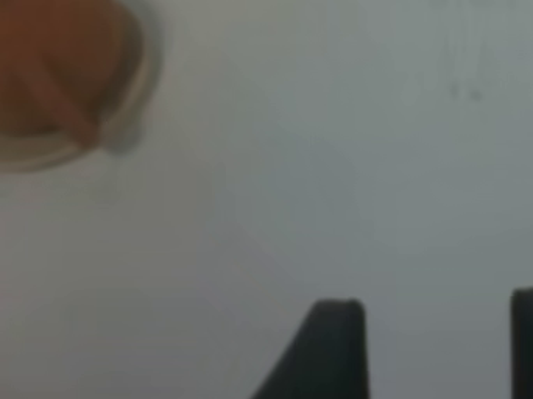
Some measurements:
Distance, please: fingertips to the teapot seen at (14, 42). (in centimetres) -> 36.9
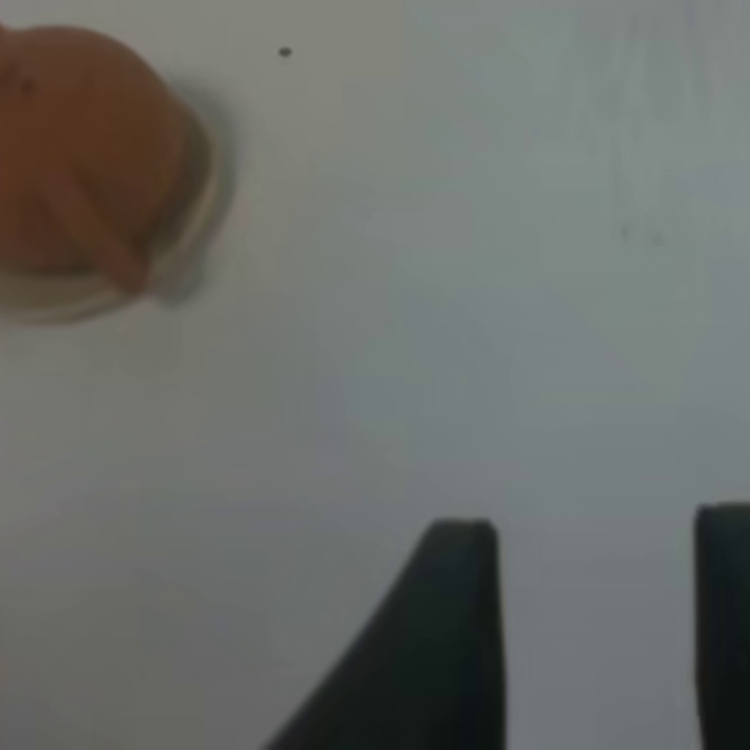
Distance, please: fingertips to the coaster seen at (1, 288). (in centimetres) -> 39.0
